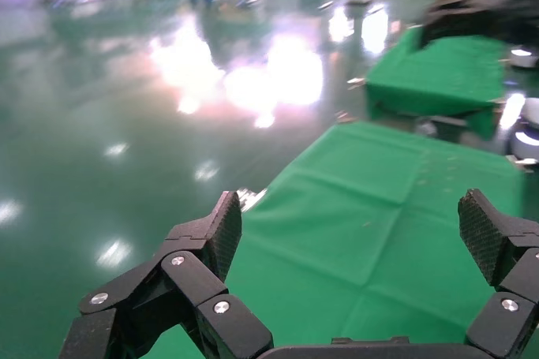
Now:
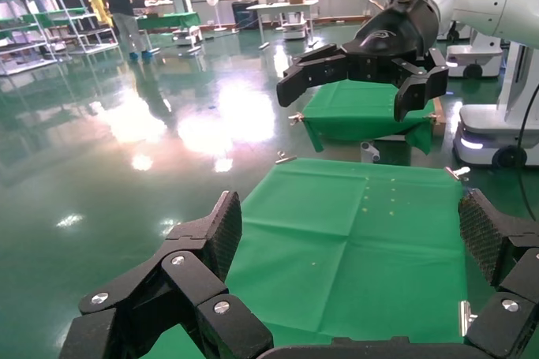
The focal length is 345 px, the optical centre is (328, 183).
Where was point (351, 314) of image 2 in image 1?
[400, 278]
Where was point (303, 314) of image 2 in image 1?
[353, 269]
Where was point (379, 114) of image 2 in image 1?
[443, 91]
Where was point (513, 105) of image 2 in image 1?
out of view
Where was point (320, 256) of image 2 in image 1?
[373, 218]
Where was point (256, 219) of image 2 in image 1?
[312, 172]
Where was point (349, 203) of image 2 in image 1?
[406, 172]
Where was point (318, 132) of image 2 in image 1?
[375, 100]
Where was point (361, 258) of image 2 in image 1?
[414, 227]
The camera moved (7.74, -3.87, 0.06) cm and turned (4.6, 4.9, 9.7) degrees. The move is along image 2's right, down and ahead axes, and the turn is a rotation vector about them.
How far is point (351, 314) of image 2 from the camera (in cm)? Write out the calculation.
Same point in image 1: (400, 278)
Lens distortion: small
Corrected for the turn = (400, 278) rotated by (-4.6, -4.9, -9.7) degrees = (389, 295)
Disparity in x = 389 - 351 = 38 px
Pixels from centre = 389 - 328 = 61 px
Depth = (focal length × move right - pixels from centre × move ahead) / disparity = (345 × 7.74 - 61 × 0.06) / 38 = (2670.3 - 3.66) / 38 = 2666.64 / 38 = 70.2 cm
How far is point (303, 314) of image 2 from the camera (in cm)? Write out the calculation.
Same point in image 1: (353, 269)
Lens distortion: small
Corrected for the turn = (353, 269) rotated by (-4.6, -4.9, -9.7) degrees = (341, 295)
Disparity in x = 341 - 303 = 38 px
Pixels from centre = 341 - 328 = 13 px
Depth = (focal length × move right - pixels from centre × move ahead) / disparity = (345 × 7.74 - 13 × 0.06) / 38 = (2670.3 - 0.78) / 38 = 2669.52 / 38 = 70.3 cm
